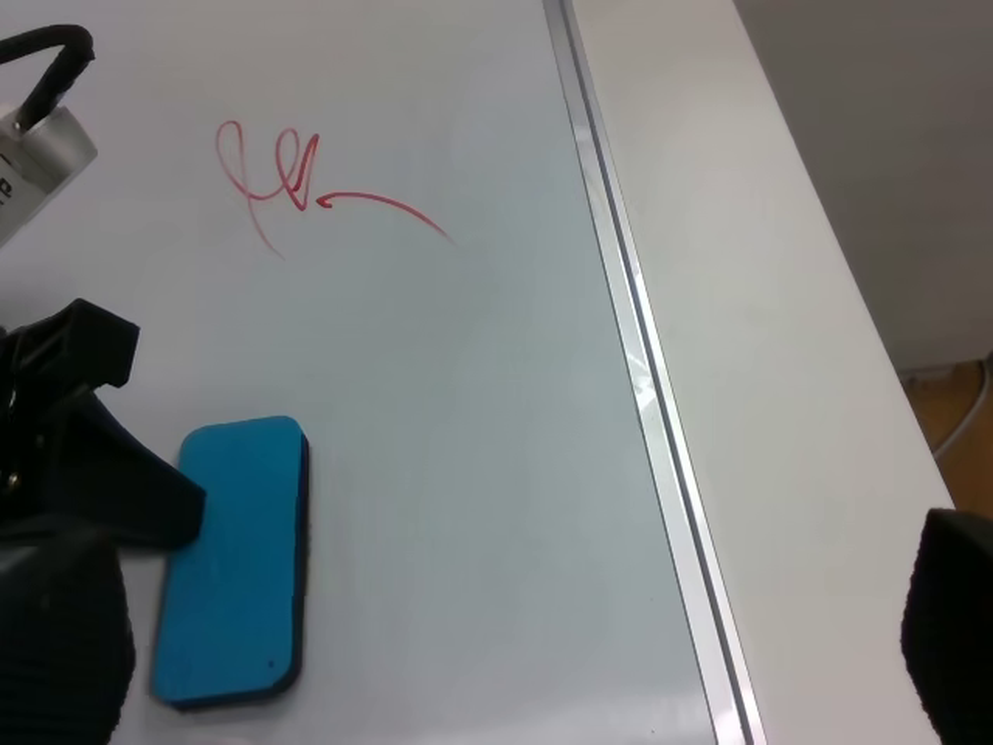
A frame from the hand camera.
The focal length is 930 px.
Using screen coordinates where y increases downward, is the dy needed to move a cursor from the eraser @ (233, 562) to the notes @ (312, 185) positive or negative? negative
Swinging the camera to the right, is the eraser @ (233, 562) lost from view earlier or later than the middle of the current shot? earlier
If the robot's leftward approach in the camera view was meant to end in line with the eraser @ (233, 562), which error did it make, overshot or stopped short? stopped short
